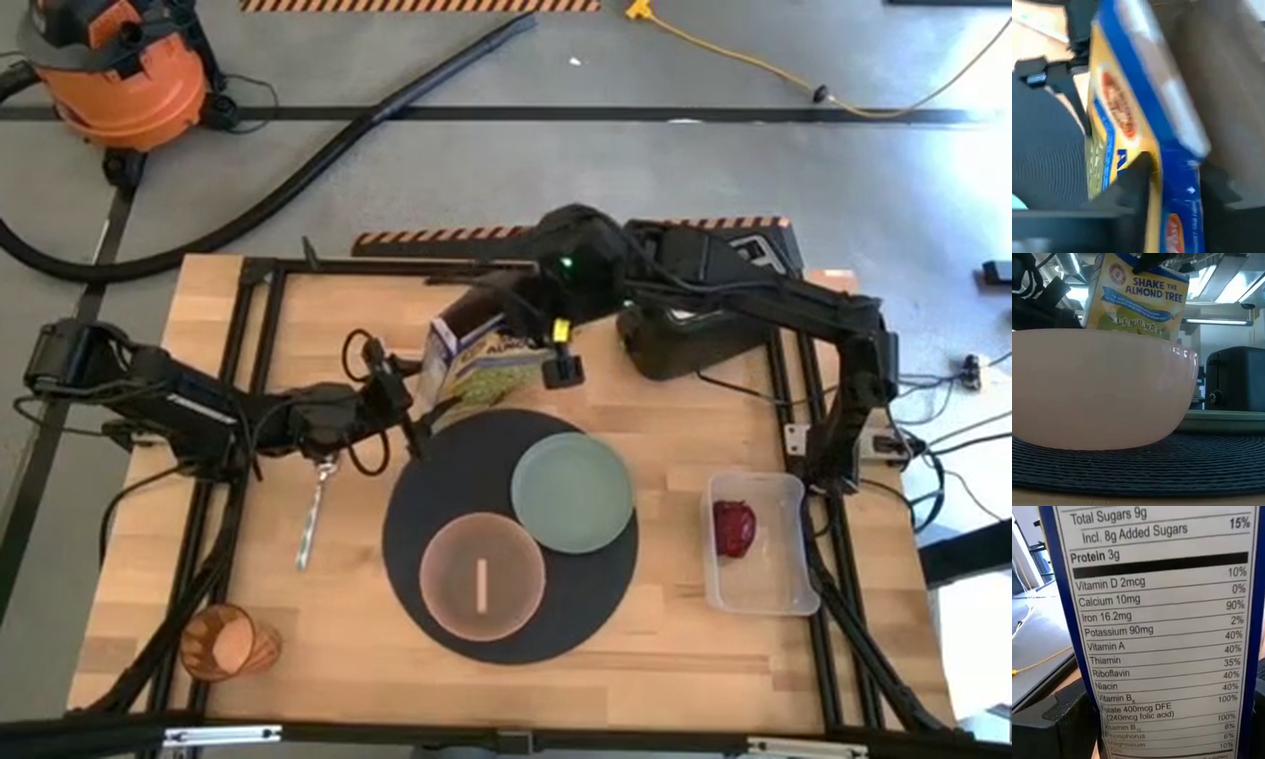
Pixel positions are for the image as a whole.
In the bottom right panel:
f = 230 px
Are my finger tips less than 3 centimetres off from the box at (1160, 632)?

nope

